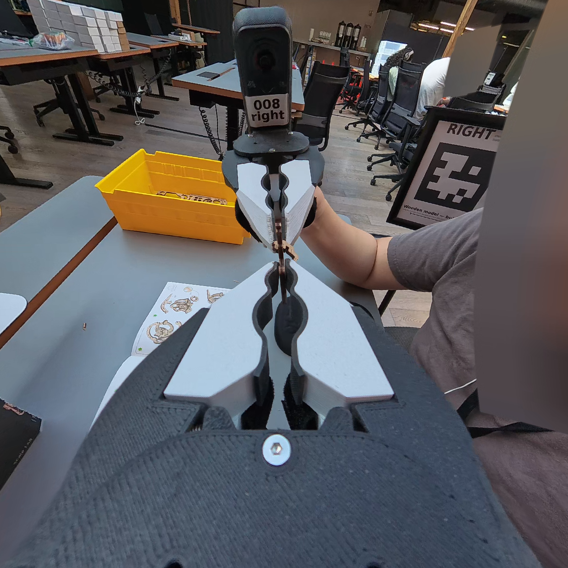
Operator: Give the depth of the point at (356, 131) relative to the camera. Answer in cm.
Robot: Around 459.4 cm.
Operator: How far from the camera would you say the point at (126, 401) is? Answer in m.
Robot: Around 0.064 m.
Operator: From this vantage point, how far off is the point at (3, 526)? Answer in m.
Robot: Around 0.220 m.
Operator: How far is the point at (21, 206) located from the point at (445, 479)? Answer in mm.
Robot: Around 2547 mm.
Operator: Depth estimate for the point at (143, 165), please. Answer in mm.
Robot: Around 592 mm.
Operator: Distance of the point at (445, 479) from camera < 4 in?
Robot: Yes.
